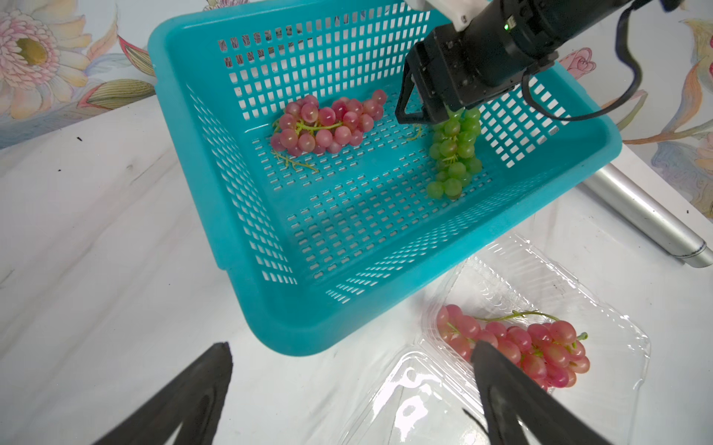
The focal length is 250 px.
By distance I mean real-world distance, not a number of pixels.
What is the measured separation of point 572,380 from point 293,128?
34.3 cm

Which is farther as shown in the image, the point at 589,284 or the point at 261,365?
the point at 589,284

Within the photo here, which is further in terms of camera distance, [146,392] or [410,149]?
[410,149]

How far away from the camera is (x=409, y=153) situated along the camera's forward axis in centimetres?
31.3

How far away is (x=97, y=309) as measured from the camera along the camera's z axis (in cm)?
20.9

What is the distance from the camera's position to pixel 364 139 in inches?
12.21

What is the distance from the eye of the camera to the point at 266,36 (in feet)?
0.769

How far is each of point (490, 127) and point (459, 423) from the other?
30.5 centimetres

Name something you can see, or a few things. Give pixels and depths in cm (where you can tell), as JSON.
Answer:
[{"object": "open clear container", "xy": [539, 278]}, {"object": "teal basket", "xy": [292, 330], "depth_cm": 13.2}]

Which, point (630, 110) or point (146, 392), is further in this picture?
point (630, 110)

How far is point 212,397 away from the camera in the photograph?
8.4 centimetres

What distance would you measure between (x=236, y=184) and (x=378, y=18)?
23.3cm

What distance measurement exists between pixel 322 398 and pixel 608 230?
1.289 feet

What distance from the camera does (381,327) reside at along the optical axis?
0.238m

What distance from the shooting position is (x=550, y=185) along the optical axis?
0.642ft

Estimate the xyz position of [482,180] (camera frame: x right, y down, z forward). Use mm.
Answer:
(162, -43, 313)

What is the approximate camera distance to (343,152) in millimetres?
298

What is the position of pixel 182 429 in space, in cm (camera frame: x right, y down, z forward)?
(-5.1, 5.9, 7.4)
